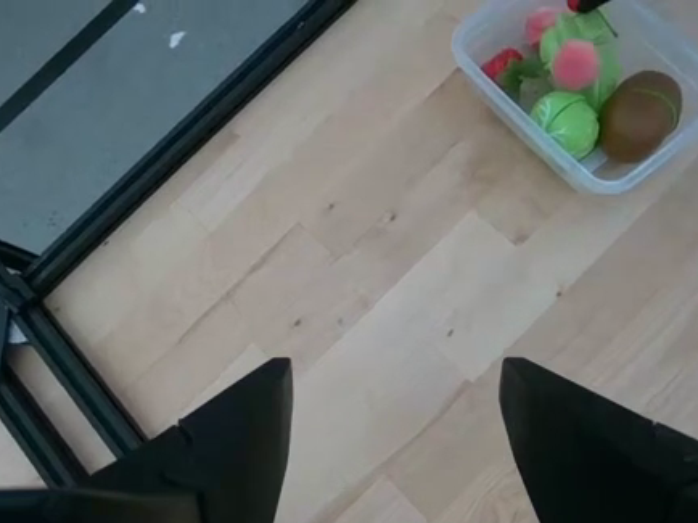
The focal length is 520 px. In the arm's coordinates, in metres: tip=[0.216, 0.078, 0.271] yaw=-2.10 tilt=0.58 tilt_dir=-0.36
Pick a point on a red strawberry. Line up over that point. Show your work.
Red strawberry: at (494, 66)
Going straight down, the gripper lands at: (410, 403)
Error right in the picture: about 0.071 m
Error up in the picture: about 0.256 m
Picture right, in the arm's axes = (cos(yaw), sin(yaw)) = (cos(-2.10), sin(-2.10)) = (-0.505, -0.863)
Picture up, in the arm's axes = (-sin(yaw), cos(yaw)) = (0.863, -0.505)
Move = error right * picture right + error up * picture up = 0.071 * (-0.505, -0.863) + 0.256 * (0.863, -0.505) = (0.185, -0.191) m
Goal = tip + move = (0.216, 0.078) + (0.185, -0.191) = (0.401, -0.113) m
Length of the move = sqrt(0.185^2 + (-0.191)^2) = 0.266 m
Lined up before the move (within 0.02 m)? 0.266 >= 0.02, so no
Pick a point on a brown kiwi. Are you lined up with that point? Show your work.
Brown kiwi: at (640, 113)
Going straight down, the gripper lands at: (410, 403)
Error right in the picture: about 0.162 m
Error up in the picture: about 0.193 m
Picture right, in the arm's axes = (cos(yaw), sin(yaw)) = (cos(-2.10), sin(-2.10)) = (-0.505, -0.863)
Picture up, in the arm's axes = (-sin(yaw), cos(yaw)) = (0.863, -0.505)
Move = error right * picture right + error up * picture up = 0.162 * (-0.505, -0.863) + 0.193 * (0.863, -0.505) = (0.085, -0.237) m
Goal = tip + move = (0.216, 0.078) + (0.085, -0.237) = (0.301, -0.159) m
Length of the move = sqrt(0.085^2 + (-0.237)^2) = 0.252 m
Lined up (within 0.02 m)? 0.252 >= 0.02, so no
